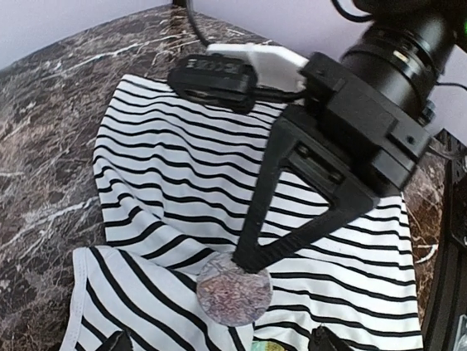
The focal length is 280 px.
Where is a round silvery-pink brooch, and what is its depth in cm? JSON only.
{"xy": [234, 290], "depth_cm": 15.3}
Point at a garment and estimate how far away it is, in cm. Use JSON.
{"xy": [173, 191], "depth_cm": 26.5}
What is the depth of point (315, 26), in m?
0.488
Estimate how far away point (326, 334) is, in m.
0.084
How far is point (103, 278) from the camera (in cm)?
20.6
